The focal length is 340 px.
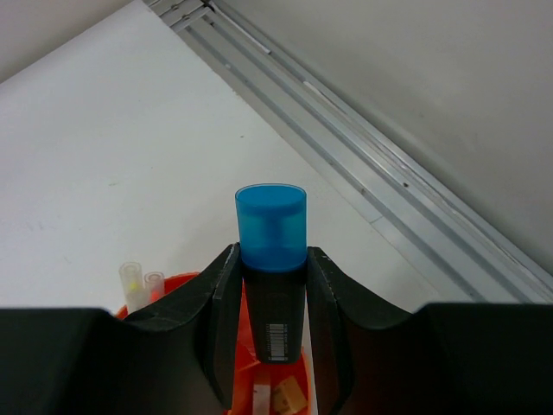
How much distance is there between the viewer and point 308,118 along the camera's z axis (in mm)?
404

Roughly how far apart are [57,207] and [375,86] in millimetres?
378

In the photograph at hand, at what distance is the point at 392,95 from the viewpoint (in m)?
0.368

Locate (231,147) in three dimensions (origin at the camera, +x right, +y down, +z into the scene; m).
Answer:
(-0.047, -0.065, 0.378)

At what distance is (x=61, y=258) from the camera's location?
1.146ft

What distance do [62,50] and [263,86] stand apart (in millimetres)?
285

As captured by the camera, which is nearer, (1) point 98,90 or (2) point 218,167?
(2) point 218,167

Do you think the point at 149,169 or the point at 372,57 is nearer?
the point at 372,57

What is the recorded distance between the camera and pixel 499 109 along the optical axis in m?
0.281

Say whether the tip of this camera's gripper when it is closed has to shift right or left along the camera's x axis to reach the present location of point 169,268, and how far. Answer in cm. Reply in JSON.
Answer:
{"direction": "left", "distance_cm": 10.2}

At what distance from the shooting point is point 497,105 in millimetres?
279

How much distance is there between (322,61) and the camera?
426 mm

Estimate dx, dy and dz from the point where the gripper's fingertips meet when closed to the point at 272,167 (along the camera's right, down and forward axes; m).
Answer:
(-0.001, -0.062, 0.215)

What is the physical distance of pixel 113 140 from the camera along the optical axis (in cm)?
39.8

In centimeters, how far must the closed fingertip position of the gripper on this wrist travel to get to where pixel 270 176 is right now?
21.8

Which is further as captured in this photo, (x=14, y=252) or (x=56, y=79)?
(x=56, y=79)

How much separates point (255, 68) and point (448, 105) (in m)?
0.239

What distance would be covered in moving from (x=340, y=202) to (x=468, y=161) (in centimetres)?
13.8

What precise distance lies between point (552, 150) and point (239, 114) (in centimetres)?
29.6

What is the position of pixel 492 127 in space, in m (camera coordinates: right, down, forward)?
(0.193, -0.069, 0.298)

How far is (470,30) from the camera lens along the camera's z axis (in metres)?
0.256

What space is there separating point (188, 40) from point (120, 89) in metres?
0.118

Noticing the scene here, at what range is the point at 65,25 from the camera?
1.515ft

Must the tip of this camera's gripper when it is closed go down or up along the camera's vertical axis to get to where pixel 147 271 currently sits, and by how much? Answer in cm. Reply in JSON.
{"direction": "down", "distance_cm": 4.4}

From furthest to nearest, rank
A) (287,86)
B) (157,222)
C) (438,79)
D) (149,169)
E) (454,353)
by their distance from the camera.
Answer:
(287,86) → (149,169) → (157,222) → (438,79) → (454,353)

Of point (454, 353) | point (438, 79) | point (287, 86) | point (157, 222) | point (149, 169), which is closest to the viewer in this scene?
point (454, 353)

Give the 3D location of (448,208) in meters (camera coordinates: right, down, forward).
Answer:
(0.183, 0.003, 0.354)
